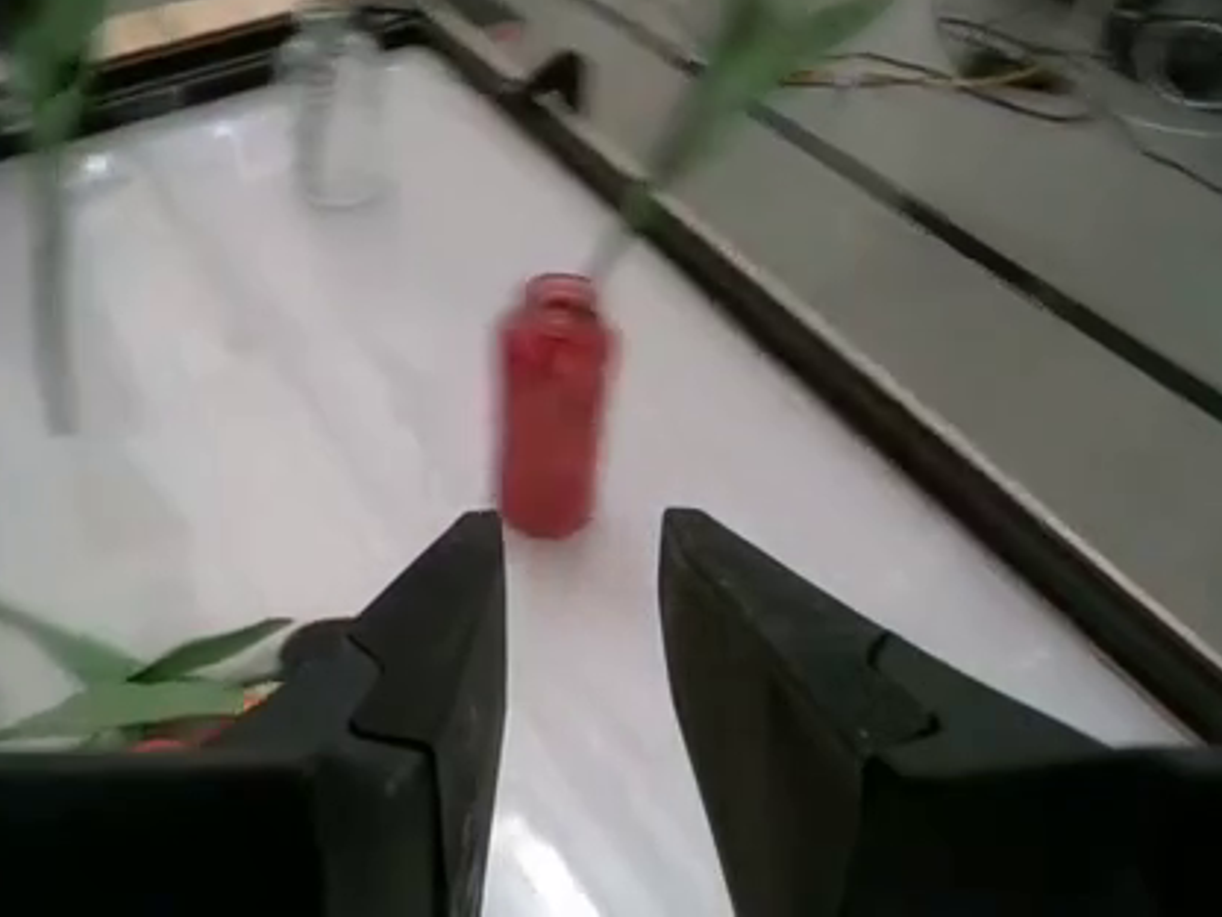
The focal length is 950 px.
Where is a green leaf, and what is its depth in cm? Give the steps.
Position in the image: (116, 706)
Opposite edges: (22, 720), (237, 689)
Apparent span = sqrt((237 - 22)^2 + (720 - 689)^2) = 217 px
True span: about 9.0 cm
Depth = focal length * true span / apparent span = 950 * 9.0 / 217 = 39.4 cm
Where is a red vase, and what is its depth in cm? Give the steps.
Position in the image: (553, 330)
Opposite edges: (502, 404), (604, 406)
Apparent span = sqrt((604 - 502)^2 + (406 - 404)^2) = 102 px
True span: about 4.4 cm
Depth = focal length * true span / apparent span = 950 * 4.4 / 102 = 41.0 cm
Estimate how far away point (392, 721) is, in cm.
6.0
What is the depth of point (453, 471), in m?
0.498
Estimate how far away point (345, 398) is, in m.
0.536
